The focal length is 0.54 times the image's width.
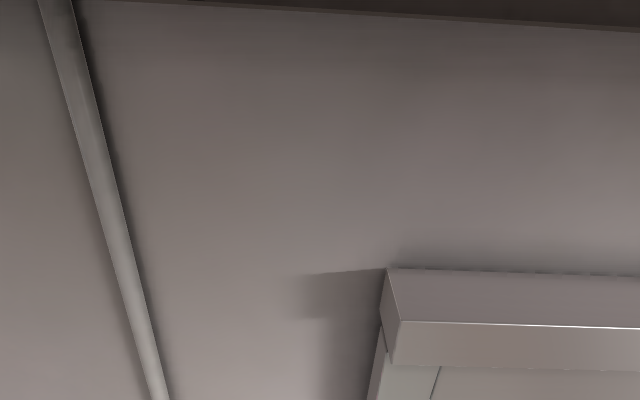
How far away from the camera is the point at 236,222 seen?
0.285 metres

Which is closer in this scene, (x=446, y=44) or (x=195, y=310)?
(x=446, y=44)

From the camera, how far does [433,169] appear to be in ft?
0.866

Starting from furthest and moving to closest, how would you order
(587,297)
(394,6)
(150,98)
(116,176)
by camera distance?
(587,297)
(116,176)
(150,98)
(394,6)

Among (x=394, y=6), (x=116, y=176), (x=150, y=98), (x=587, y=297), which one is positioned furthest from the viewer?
(x=587, y=297)

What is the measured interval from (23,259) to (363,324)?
1.002ft

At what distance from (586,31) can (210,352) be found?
0.405 metres

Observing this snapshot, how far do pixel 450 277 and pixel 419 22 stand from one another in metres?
0.200

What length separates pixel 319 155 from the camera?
0.258 m

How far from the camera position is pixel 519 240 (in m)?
0.296

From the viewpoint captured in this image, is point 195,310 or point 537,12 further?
point 195,310

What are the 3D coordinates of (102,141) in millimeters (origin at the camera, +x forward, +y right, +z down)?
(241, -148, -40)

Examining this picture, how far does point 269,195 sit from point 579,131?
0.752ft

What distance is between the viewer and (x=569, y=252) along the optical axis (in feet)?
0.991

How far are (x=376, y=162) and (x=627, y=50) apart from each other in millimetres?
172

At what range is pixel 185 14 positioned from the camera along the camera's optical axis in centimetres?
21.4

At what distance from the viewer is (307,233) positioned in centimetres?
29.0

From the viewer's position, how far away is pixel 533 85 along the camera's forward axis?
0.235m

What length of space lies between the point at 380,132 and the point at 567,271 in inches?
8.54

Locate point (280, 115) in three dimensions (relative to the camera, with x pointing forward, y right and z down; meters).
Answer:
(0.244, -0.027, -0.058)

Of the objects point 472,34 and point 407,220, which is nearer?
point 472,34

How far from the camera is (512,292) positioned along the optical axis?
0.288 meters

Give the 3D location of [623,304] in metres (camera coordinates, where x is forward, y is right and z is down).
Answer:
(0.282, 0.243, 0.084)
